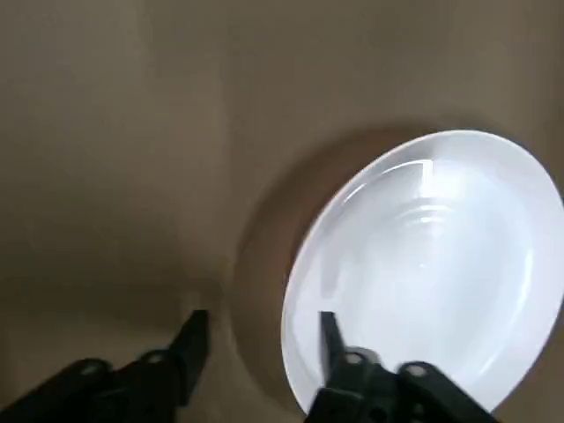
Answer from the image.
Does the TCP fall short of the plate at pixel x=434, y=255 after 2 centimetres along its heading? Reply YES or NO. Answer: YES
Find how much the plate at pixel x=434, y=255 is above or below the end effector axis, per the wrist camera. Report lengths in cm. Answer: 2.6 centimetres up
The plate at pixel x=434, y=255 sits on which side of the fingers, left or right? Answer: right
